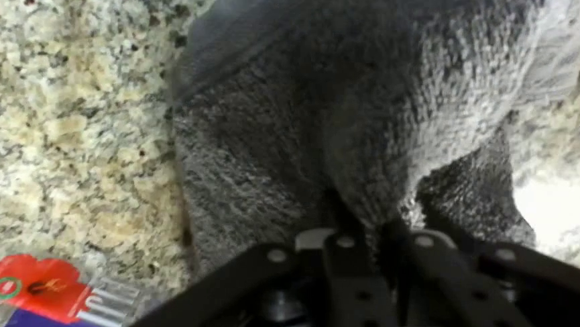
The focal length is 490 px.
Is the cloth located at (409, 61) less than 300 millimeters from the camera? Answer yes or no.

yes

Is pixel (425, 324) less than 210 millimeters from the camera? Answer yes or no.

yes

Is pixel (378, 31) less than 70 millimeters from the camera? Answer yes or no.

no

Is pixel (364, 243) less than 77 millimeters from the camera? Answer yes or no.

no

